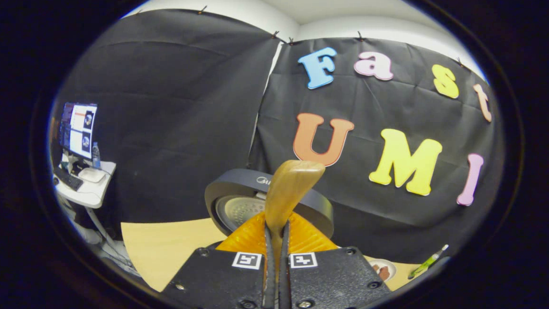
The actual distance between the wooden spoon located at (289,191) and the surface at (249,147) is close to 88cm.
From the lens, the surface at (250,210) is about 25cm away.
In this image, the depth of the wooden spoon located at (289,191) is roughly 10cm.
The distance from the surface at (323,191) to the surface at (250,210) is 58cm.
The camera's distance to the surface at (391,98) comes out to 56cm.
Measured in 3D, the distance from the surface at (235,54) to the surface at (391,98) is 110cm.
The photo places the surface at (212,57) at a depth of 87cm.
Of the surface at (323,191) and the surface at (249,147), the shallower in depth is the surface at (323,191).
